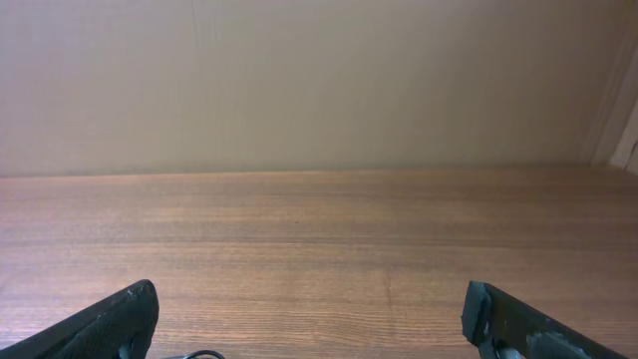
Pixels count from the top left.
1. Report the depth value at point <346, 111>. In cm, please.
About 58.8 centimeters.
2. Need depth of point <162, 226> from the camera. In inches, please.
About 18.6 inches.
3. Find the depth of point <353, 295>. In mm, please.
About 338 millimeters.
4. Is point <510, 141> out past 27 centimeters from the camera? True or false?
True.
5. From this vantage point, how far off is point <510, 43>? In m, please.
About 0.527 meters.
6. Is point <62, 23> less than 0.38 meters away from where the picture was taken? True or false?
False.
